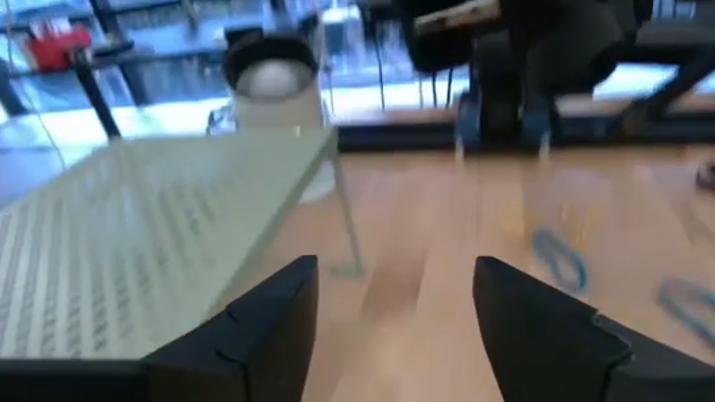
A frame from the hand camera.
Measure the surface at column 565, row 74 to the surface at column 610, row 383, straight line. 19.1 cm.
Depth comparison between the surface at column 565, row 74 and the surface at column 288, row 273: which is farther? The surface at column 565, row 74.
Calculate the distance from the surface at column 154, row 252 to the surface at column 200, row 227. 2.9 cm.
Any idea how far the surface at column 288, row 273 is from the surface at column 225, row 321? 2.5 cm.
At what distance from the camera does the surface at column 154, row 252 appear? 24.4 cm.
